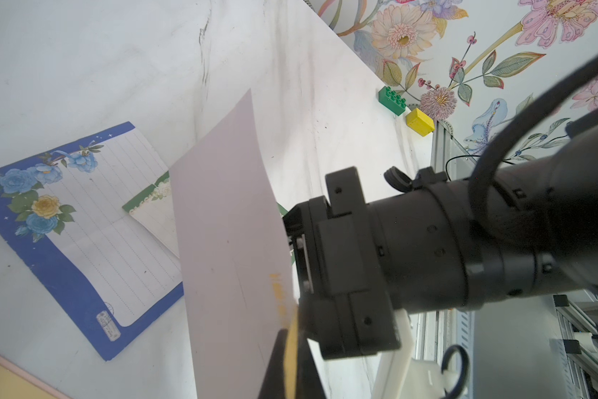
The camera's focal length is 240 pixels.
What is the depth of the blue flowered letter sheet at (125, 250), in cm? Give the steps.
Actual size ≈ 16.8 cm
Endpoints: (44, 152), (171, 306)
Size in pixels = √((171 - 44)² + (306 - 152)²) = 200 px
Distance = focal length · actual size / size in pixels = 240 · 16.8 / 200 = 20.2 cm
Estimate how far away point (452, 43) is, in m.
0.537
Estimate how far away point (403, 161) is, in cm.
50.3
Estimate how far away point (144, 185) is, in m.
0.243
